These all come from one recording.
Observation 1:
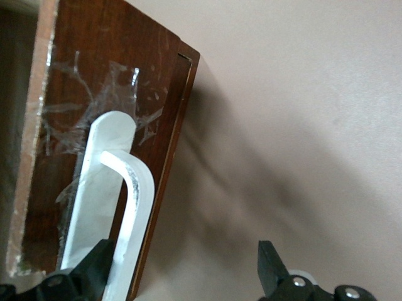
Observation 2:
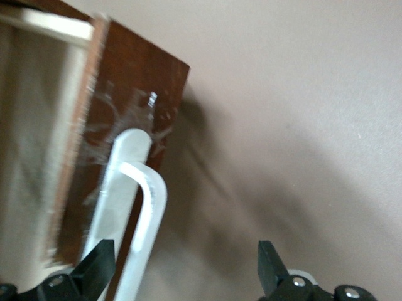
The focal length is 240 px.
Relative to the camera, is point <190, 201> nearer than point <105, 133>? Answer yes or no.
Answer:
No
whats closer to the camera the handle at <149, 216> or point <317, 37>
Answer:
The handle at <149, 216>
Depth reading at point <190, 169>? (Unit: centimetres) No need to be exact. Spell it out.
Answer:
Thirty-two centimetres
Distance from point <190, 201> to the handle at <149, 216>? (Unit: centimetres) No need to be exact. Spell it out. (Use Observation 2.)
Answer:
Eighteen centimetres
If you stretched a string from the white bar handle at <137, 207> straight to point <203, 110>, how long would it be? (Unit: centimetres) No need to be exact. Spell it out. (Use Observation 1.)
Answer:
Seventeen centimetres
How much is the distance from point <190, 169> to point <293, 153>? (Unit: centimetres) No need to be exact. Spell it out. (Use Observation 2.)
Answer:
Thirteen centimetres
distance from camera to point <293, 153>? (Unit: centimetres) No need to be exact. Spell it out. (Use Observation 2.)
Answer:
Twenty-six centimetres
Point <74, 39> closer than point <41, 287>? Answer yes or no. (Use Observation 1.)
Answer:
No
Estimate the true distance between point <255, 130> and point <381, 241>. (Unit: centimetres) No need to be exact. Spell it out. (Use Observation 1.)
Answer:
Fifteen centimetres
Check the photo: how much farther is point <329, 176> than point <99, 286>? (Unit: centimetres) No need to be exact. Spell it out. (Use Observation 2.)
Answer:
Twelve centimetres
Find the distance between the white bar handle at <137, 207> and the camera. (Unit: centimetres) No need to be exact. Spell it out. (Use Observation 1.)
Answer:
Fourteen centimetres
